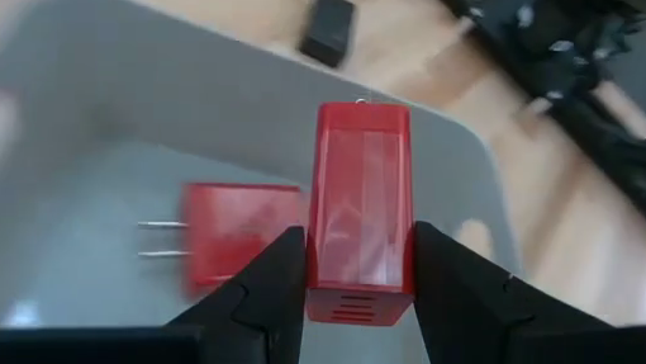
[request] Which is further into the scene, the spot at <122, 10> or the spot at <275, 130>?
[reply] spot at <275, 130>
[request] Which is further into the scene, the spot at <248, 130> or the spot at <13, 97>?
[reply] spot at <248, 130>
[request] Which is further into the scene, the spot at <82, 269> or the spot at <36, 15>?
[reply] spot at <82, 269>
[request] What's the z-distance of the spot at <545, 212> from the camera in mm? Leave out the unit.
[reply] 331
